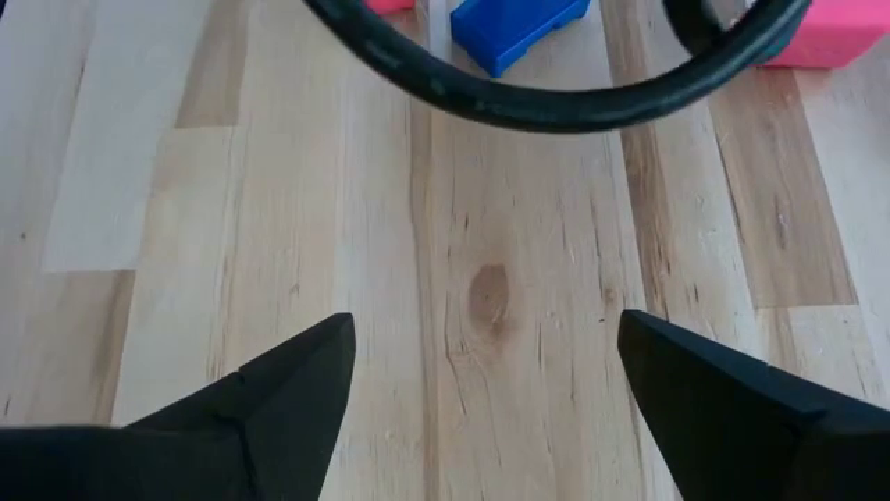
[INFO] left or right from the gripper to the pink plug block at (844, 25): right
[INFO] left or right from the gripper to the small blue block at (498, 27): right
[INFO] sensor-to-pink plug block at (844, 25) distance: 189 millimetres
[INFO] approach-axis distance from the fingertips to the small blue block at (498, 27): 137 millimetres
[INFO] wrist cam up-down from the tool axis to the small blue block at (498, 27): up by 80 millimetres
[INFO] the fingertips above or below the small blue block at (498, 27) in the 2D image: below
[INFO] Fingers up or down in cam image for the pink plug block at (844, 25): up
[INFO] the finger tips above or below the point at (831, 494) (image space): above
